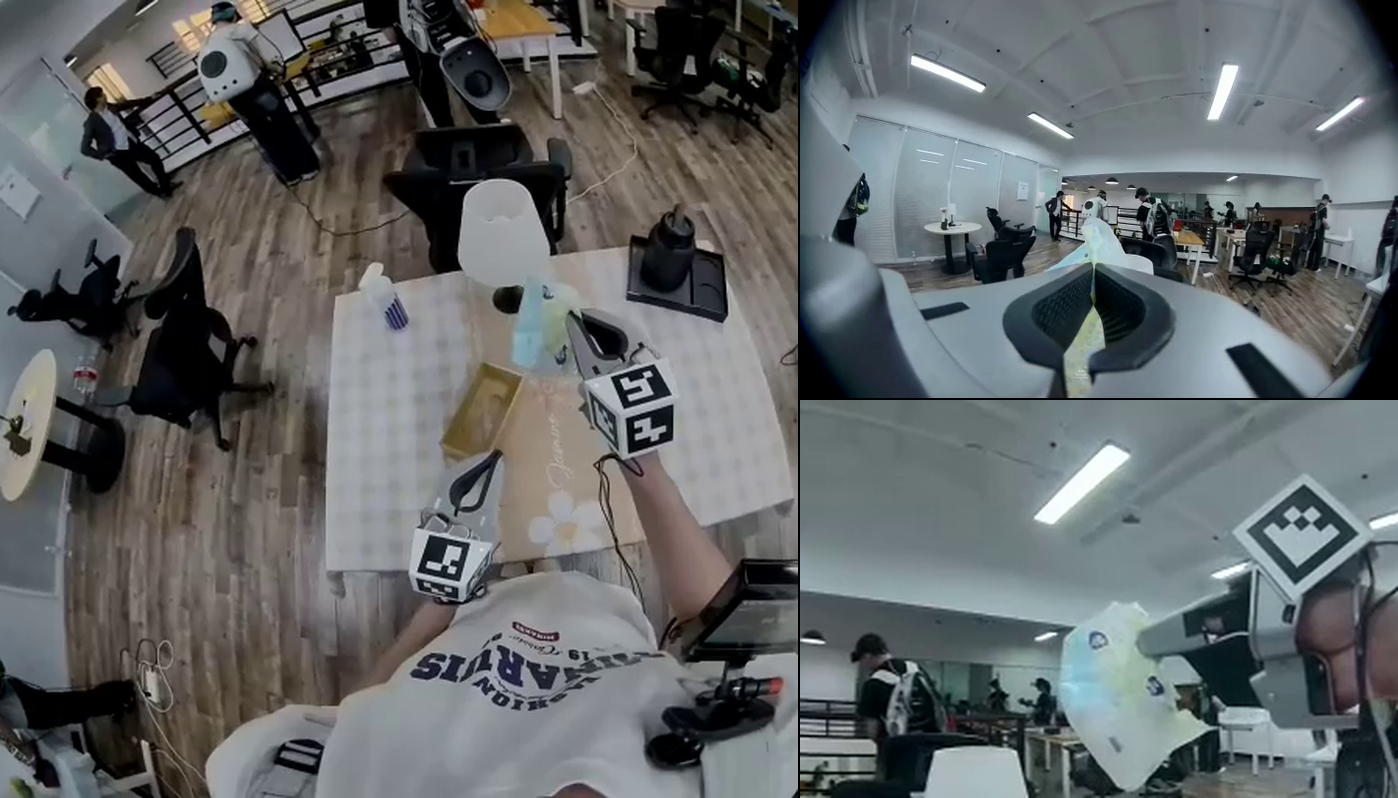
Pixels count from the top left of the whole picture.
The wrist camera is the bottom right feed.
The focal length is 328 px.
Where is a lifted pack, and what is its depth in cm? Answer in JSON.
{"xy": [1118, 701], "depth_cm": 25.0}
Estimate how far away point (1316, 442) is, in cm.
270.1
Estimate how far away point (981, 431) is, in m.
2.697
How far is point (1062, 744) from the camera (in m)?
3.397
